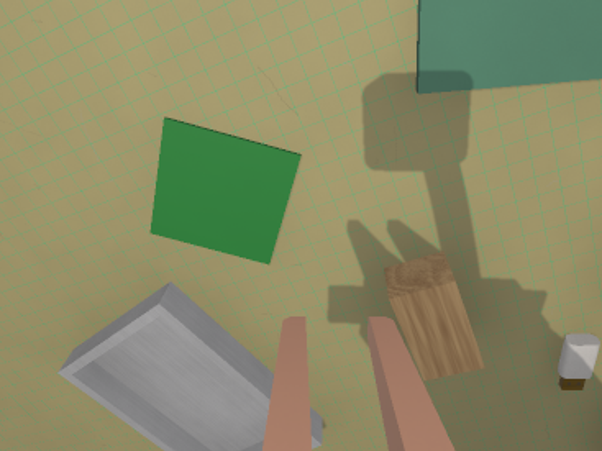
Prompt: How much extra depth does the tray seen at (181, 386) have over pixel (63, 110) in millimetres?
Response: Approximately 96 mm.

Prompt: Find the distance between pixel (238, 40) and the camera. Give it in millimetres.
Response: Approximately 187 mm.

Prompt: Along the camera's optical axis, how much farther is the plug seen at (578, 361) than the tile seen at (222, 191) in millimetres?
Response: Approximately 34 mm.

